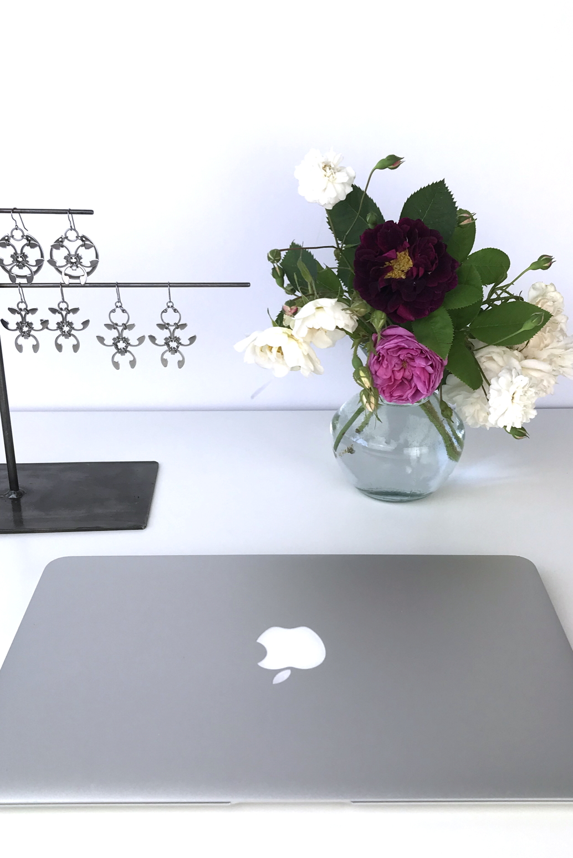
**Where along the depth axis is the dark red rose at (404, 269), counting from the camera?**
Relative to the camera, the dark red rose at (404, 269) sits at a depth of 683 mm.

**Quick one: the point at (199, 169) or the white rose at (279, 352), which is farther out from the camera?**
Checking the white rose at (279, 352) against the point at (199, 169), the farther from the camera turns out to be the point at (199, 169).

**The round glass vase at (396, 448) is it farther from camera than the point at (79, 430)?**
No

